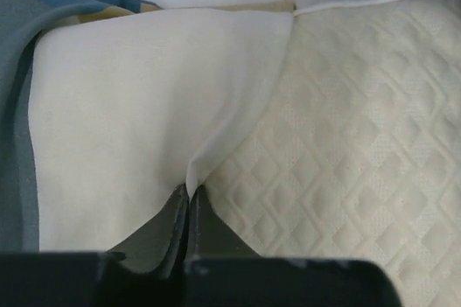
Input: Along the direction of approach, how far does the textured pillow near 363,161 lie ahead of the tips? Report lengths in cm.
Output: 1.5cm.
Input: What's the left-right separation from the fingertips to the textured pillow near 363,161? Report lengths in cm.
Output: Right by 7.5cm.
